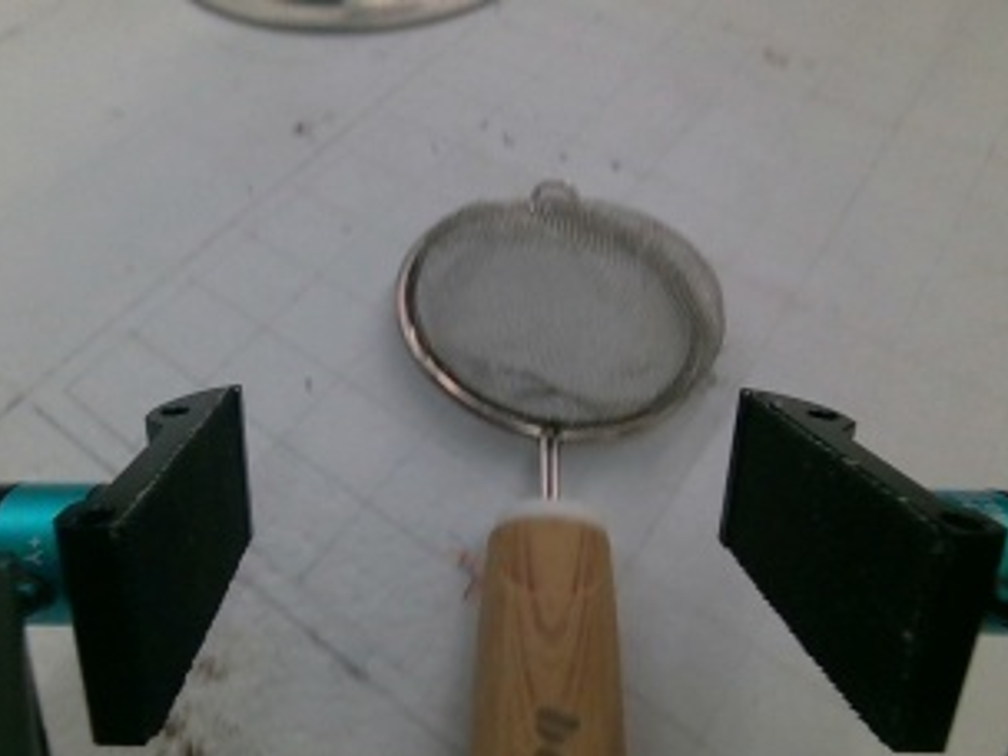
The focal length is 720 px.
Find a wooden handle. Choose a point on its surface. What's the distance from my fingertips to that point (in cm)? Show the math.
Where the fingertips would meet: pixel (484, 437), depth ≈ 11.2 cm
Wooden handle: pixel (548, 727), depth ≈ 10.6 cm
Forward = object depth - fingertip depth = 10.6 - 11.2 = -0.6 cm
Right of the fingertips ≈ 0.9 cm
Down from the fingertips ≈ 4.3 cm
Total distance = √(forward² + right² + down²) = √((-0.6)² + 0.9² + 4.3²) = 4.4 cm
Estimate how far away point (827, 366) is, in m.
0.157
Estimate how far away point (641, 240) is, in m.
0.179
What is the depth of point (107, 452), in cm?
15.0
